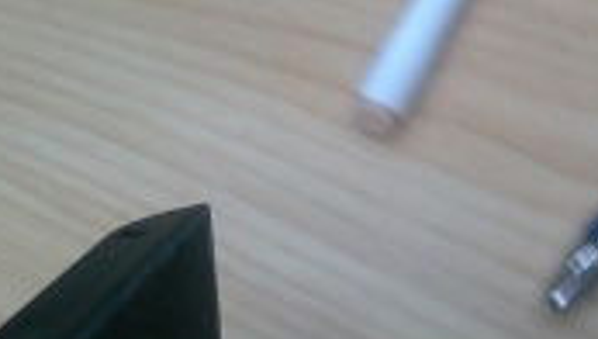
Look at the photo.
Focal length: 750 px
distance camera to the spot at pixel <299, 271>: 164 millimeters
the spot at pixel <1, 295> depth: 172 millimeters
the spot at pixel <129, 57> camera depth: 212 millimeters
lens-to-spot at pixel <233, 150> distance: 187 millimeters
spatial distance the spot at pixel <129, 57> to the spot at pixel <233, 150>: 45 millimeters
the spot at pixel <537, 77> camera distance: 185 millimeters
